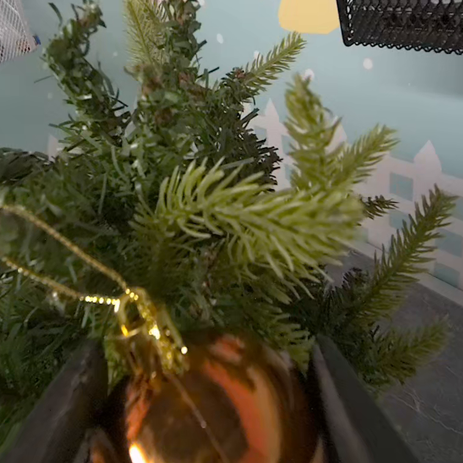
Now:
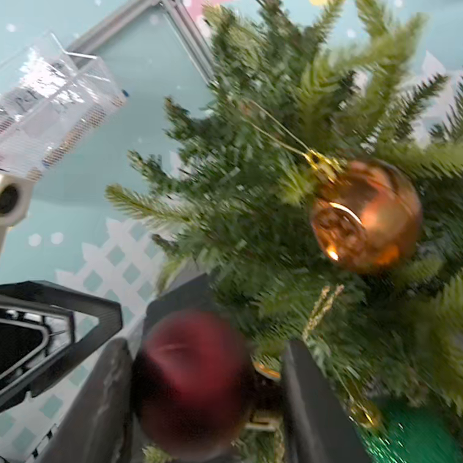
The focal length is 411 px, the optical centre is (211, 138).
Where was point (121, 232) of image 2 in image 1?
out of view
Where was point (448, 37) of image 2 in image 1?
[405, 123]
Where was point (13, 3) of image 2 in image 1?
out of view
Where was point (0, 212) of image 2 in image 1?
moved
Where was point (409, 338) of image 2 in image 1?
out of view
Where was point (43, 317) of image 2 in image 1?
moved
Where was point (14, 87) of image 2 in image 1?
out of view
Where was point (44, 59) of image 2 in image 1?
out of view
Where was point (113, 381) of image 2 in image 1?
on the gripper
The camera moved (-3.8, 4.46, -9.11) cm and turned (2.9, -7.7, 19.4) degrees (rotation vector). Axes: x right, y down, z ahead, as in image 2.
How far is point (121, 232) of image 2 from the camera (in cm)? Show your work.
Match in image 1: out of view, so can't triangulate
Depth ≈ 80.9 cm
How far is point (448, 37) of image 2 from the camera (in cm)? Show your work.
Match in image 1: (405, 123)
Lens distortion: small, but non-square pixels can throw off triangulation
Depth ≈ 53.2 cm
